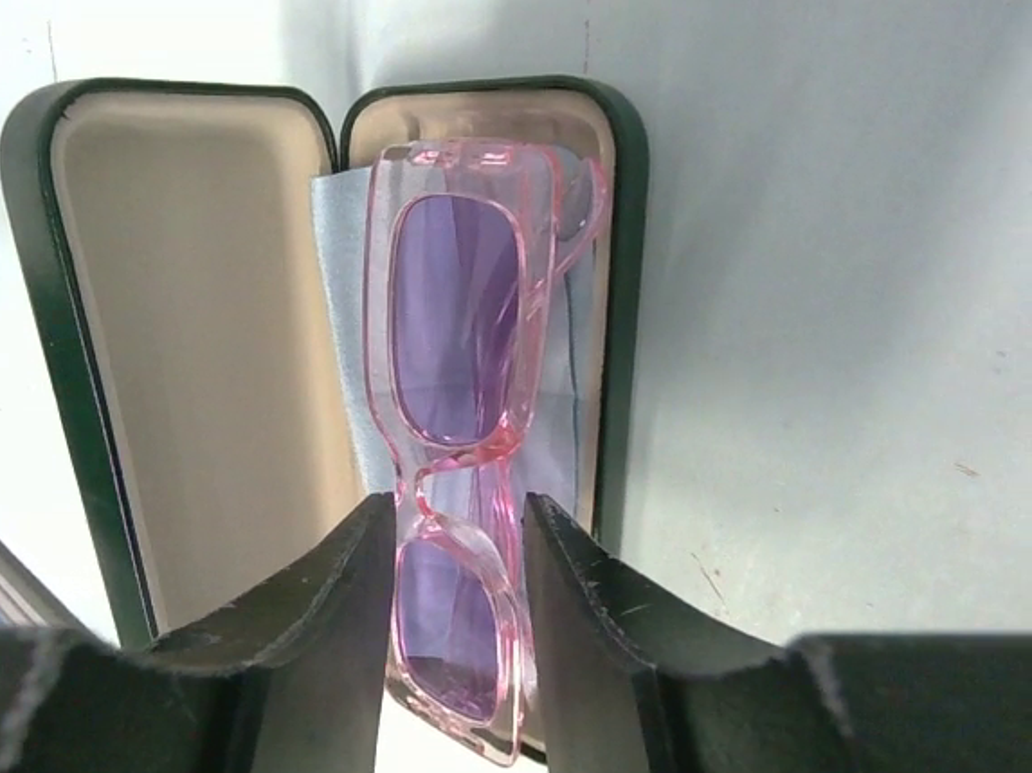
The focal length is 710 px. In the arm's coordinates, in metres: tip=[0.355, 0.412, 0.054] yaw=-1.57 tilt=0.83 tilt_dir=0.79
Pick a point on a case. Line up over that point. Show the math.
Case: at (157, 199)
Going straight down, the gripper lands at: (494, 489)
Offset right in the image ≈ -0.039 m
Offset up in the image ≈ 0.063 m
Image right, in the arm's axes = (cos(yaw), sin(yaw)) = (cos(-1.57), sin(-1.57)) = (0.001, -1.000)
Image up, in the arm's axes = (-sin(yaw), cos(yaw)) = (1.000, 0.001)
Move = offset right × image right + offset up × image up = -0.039 × (0.001, -1.000) + 0.063 × (1.000, 0.001) = (0.063, 0.039) m
New position = tip + move = (0.355, 0.412) + (0.063, 0.039) = (0.418, 0.451) m
Length of the move = √(0.063² + 0.039²) = 0.074 m
Lined up already (within 0.02 m)? 0.074 ≥ 0.02, so no
